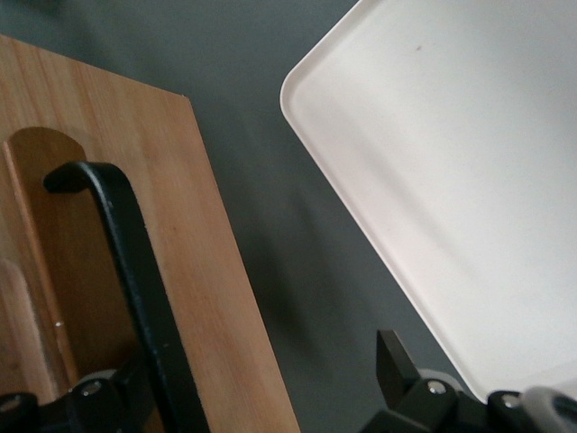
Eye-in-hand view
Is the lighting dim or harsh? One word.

Dim

Depth difference? the handle at (134, 271) vs. the surface at (452, 409).

About 21 millimetres.

Answer this for the image: the surface at (57, 30) closer to the camera than the surface at (171, 42)? (yes/no)

No.

Relative to the camera, is the surface at (334, 347) farther off than the surface at (416, 386)? (yes/no)

Yes.

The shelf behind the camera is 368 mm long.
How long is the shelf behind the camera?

The shelf behind the camera is 368 mm long.

How far does the camera sit from the surface at (43, 67)?

About 166 millimetres.

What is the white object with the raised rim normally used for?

Holding or carrying items

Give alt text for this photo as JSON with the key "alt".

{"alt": "A wooden board with a black handle beside a white tray on a dark grey surface, with gripper parts at the bottom edge"}

